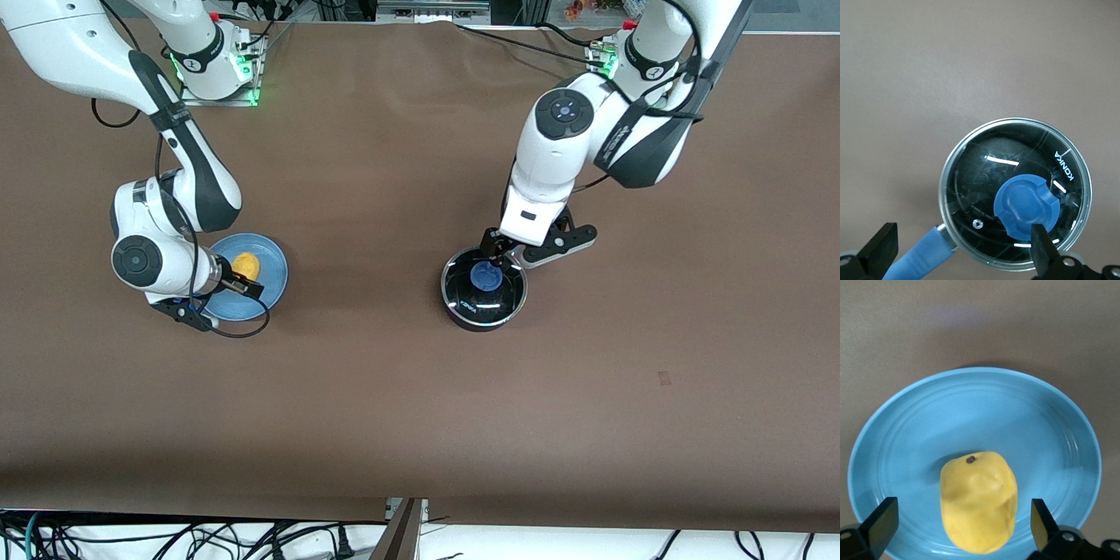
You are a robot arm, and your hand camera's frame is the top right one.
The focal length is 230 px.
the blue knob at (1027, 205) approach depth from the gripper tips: 48 mm
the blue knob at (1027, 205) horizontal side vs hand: right
